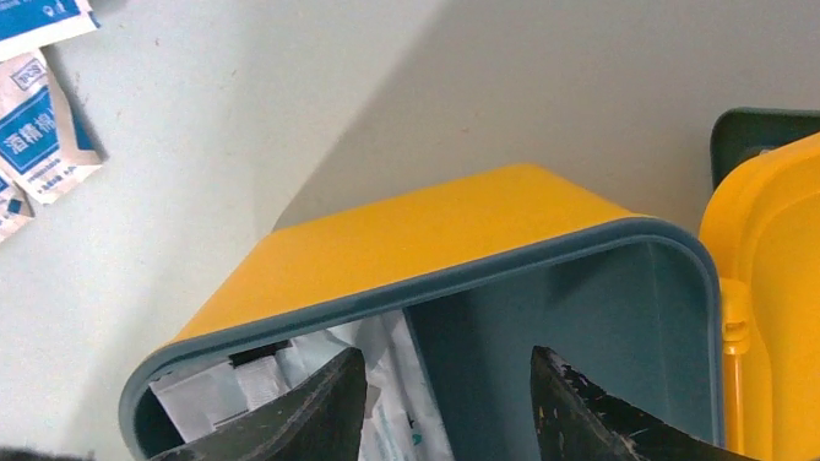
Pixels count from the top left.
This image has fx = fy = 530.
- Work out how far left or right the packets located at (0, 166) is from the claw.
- Just about 189 mm to the left.
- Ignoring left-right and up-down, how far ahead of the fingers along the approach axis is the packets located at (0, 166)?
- About 100 mm.
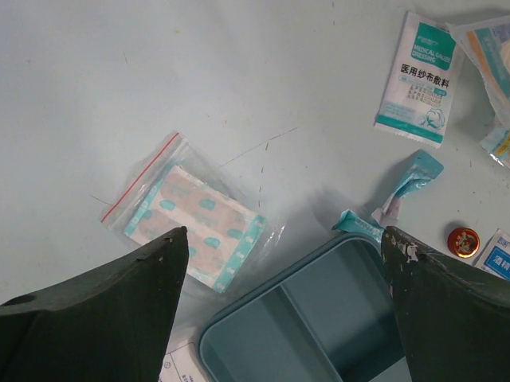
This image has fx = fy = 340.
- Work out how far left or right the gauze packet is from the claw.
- Just about 113 mm to the right.
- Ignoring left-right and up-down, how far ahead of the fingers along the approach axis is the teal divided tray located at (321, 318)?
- About 19 mm.
